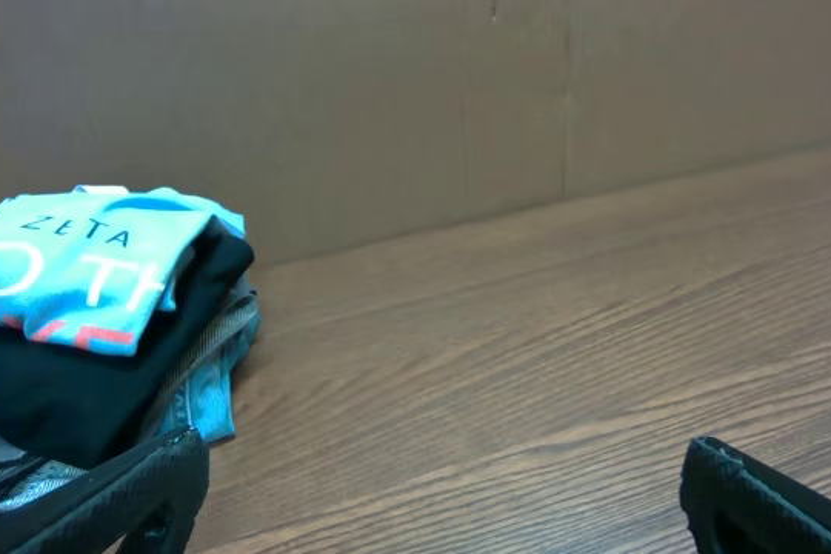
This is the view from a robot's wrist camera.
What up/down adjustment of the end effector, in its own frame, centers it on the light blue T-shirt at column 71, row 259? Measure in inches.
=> Down by 1.8 inches
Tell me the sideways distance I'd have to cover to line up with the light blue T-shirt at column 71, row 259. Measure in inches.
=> Left by 8.6 inches
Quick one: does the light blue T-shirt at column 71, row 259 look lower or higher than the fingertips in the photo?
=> Higher
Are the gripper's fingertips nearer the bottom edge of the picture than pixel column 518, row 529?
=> No
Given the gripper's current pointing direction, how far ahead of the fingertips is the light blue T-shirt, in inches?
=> Approximately 7.6 inches
